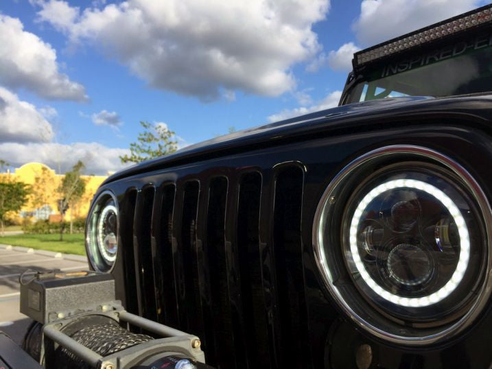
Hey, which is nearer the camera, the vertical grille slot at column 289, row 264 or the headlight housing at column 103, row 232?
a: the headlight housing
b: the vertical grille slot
b: the vertical grille slot
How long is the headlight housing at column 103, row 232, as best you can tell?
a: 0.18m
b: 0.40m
a: 0.18m
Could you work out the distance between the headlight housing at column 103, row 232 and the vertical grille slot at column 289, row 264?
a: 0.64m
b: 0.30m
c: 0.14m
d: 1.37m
a: 0.64m
